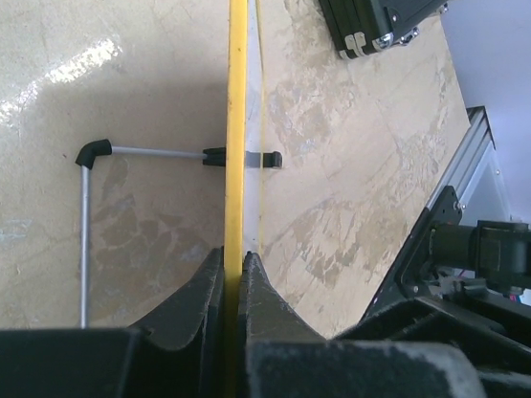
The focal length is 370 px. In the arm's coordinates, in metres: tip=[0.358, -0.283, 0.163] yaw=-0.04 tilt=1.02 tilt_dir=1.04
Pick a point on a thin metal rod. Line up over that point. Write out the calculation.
Thin metal rod: pixel (84, 260)
Where the gripper would land: (115, 232)
Error right in the picture ≈ -0.020 m
Error up in the picture ≈ -0.018 m
Picture right, in the arm's axes = (cos(yaw), sin(yaw)) = (cos(-0.04), sin(-0.04)) = (0.999, -0.040)
Picture up, in the arm's axes = (-sin(yaw), cos(yaw)) = (0.040, 0.999)
Move = error right * picture right + error up * picture up = -0.020 * (0.999, -0.040) + (-0.018) * (0.040, 0.999) = (-0.021, -0.017) m
Goal = tip + move = (0.358, -0.283) + (-0.021, -0.017) = (0.337, -0.300) m
Distance to move = sqrt((-0.021)^2 + (-0.017)^2) = 0.027 m
Already lined up (within 0.02 m)? 0.027 >= 0.02, so no
